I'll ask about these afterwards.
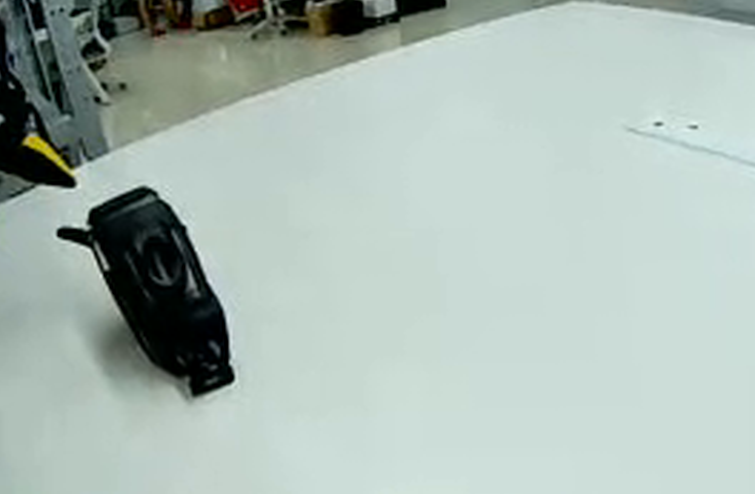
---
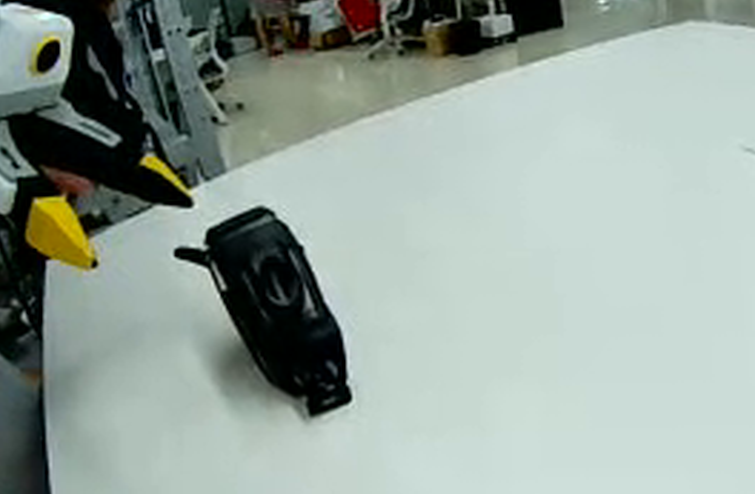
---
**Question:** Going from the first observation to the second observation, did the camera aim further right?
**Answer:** No.

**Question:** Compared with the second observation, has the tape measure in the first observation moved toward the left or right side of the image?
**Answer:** Left.

